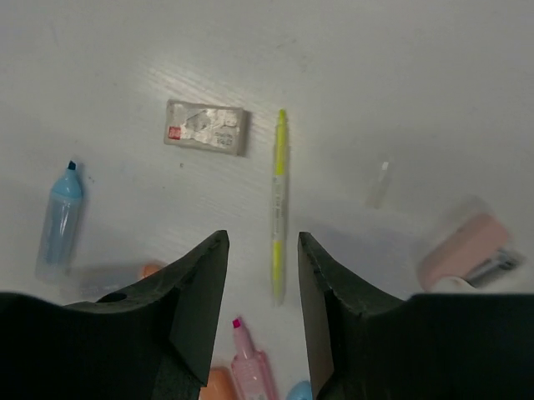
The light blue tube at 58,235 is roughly 23 millimeters across.
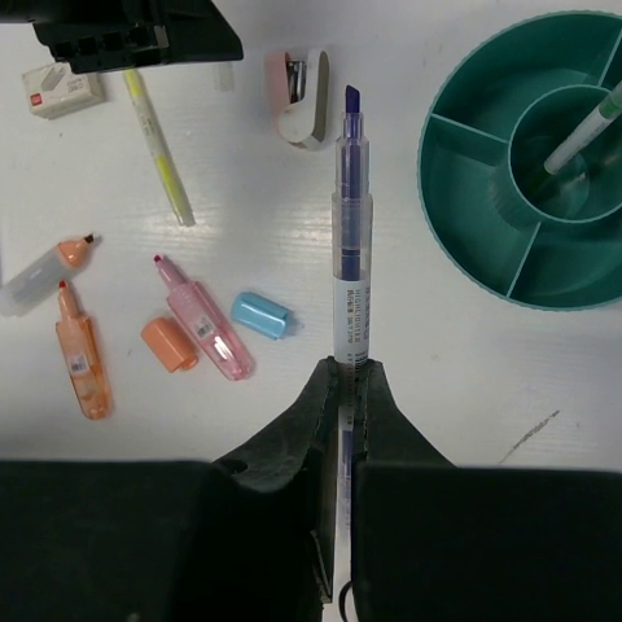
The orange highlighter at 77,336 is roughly 25 millimeters across.
